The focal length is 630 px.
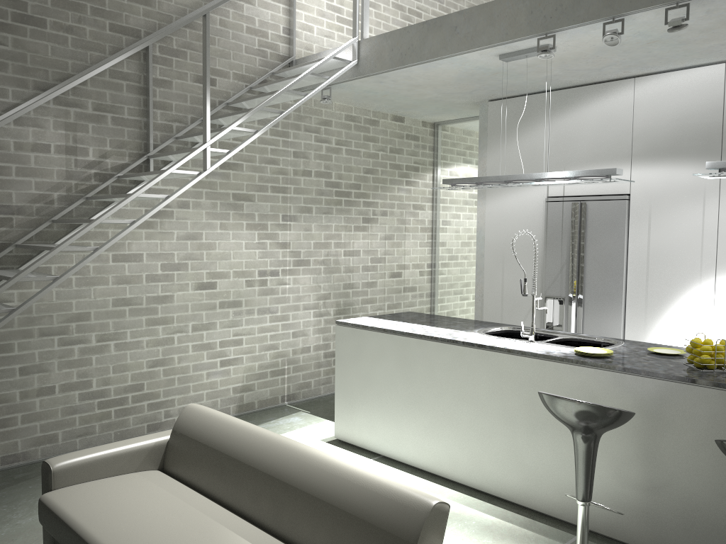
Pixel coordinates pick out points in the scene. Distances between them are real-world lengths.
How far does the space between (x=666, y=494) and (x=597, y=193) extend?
113 inches

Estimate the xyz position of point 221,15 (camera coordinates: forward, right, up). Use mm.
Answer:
(5408, -1217, 2204)

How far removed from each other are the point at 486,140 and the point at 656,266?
2033 mm

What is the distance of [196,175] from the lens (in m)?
4.41

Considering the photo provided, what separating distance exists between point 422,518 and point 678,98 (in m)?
4.15

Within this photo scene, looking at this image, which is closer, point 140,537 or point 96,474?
point 140,537

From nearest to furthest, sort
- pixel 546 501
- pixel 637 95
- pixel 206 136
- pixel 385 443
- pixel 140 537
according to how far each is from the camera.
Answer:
pixel 140 537
pixel 546 501
pixel 206 136
pixel 385 443
pixel 637 95

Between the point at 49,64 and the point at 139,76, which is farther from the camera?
the point at 139,76

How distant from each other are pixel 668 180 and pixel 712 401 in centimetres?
246

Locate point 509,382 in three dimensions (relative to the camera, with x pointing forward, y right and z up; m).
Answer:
(3.90, 0.91, -0.69)

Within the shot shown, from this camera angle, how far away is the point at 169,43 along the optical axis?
5.09m

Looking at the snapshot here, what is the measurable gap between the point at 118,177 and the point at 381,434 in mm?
2787

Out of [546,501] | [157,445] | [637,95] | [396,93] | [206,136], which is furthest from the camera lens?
[396,93]

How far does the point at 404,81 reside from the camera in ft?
18.0

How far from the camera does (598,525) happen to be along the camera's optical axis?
353 cm

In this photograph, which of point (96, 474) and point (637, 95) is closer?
point (96, 474)

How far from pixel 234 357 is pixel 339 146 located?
237 centimetres

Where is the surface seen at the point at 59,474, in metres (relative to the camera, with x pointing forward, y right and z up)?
(3.09, -1.49, -1.00)

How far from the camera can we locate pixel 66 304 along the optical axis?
464cm

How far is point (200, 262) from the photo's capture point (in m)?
5.40

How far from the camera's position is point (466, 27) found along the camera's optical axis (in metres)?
4.52

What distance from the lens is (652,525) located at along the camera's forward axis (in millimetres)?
3311

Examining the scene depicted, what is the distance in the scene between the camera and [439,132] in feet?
24.4
